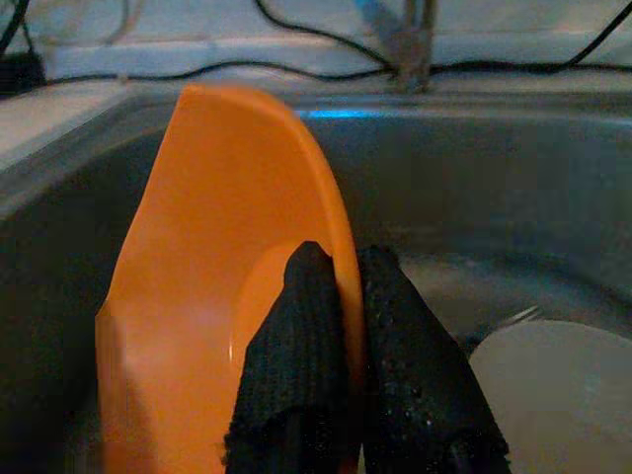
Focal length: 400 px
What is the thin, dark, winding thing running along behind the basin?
It is a black cable or cord.
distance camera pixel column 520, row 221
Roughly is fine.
14in.
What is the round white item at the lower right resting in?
A metal sink
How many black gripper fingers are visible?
Two
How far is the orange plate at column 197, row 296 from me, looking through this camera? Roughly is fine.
8in.
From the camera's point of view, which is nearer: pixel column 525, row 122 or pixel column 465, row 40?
Pixel column 525, row 122.
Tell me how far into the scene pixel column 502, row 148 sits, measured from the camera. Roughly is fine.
13in.
